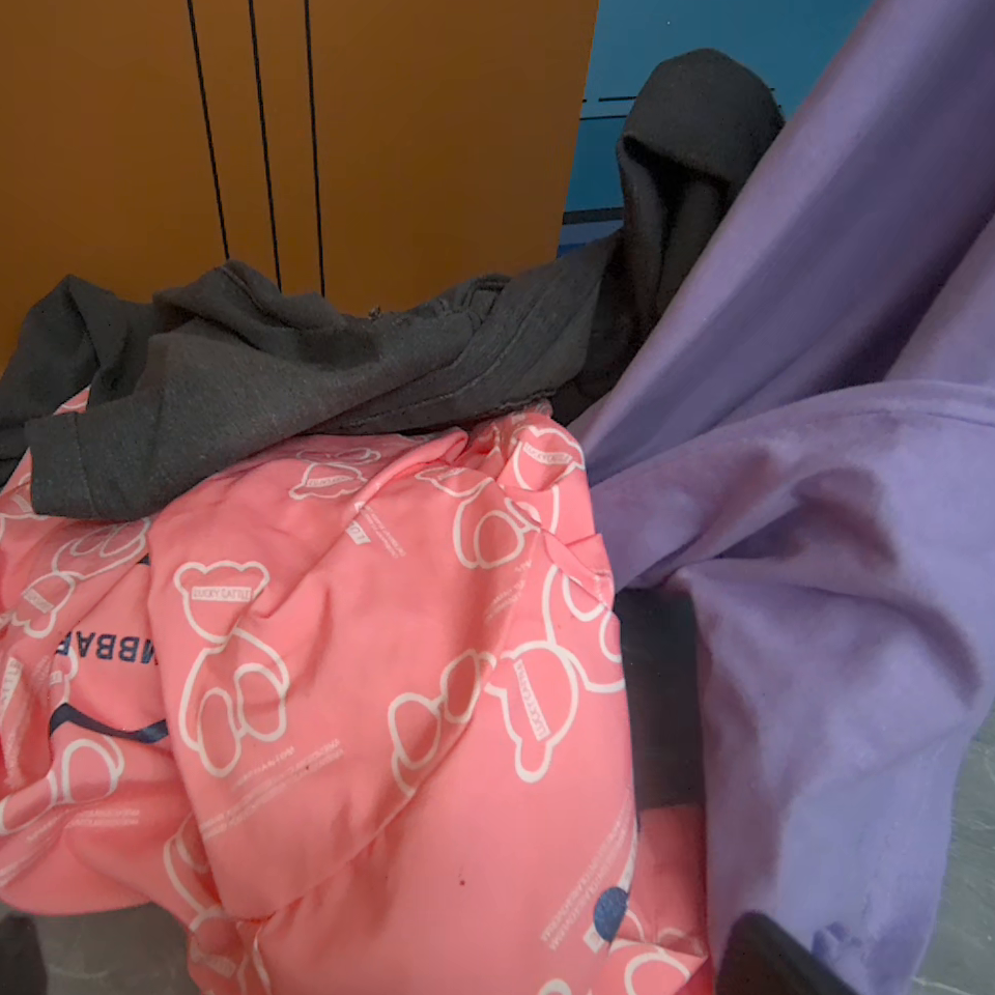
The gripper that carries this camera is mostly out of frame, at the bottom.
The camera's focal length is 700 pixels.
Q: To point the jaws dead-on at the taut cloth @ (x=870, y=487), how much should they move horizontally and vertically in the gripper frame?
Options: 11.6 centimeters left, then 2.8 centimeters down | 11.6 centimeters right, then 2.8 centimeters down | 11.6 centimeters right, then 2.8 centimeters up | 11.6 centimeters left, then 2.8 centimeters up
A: 11.6 centimeters right, then 2.8 centimeters up
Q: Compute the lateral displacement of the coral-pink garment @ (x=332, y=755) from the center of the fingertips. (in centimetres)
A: 1.4 centimeters left.
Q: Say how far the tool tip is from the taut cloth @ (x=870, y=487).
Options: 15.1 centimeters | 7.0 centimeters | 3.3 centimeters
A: 15.1 centimeters
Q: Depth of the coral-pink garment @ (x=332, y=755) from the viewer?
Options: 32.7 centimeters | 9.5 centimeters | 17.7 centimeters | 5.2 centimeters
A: 17.7 centimeters
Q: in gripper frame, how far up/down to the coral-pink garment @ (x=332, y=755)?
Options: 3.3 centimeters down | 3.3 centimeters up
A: 3.3 centimeters down
